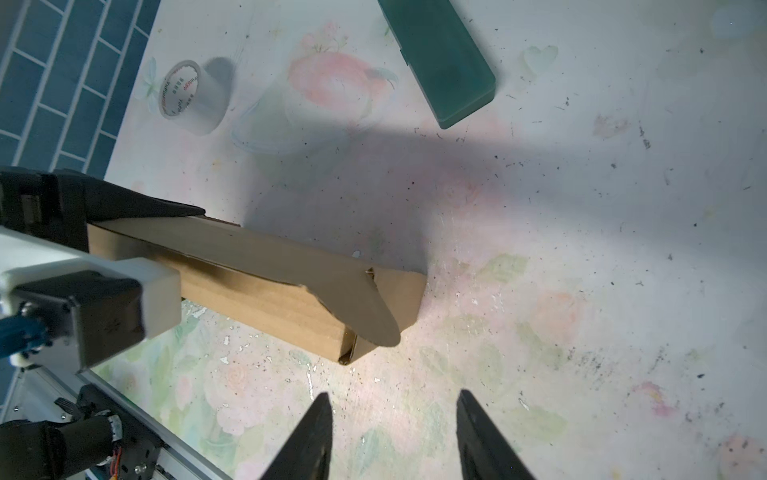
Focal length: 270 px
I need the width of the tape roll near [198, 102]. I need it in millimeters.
105 mm wide.
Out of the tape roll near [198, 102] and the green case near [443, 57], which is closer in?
The green case is the nearer one.
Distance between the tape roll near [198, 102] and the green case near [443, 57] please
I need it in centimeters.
Somewhere around 36.5 cm.
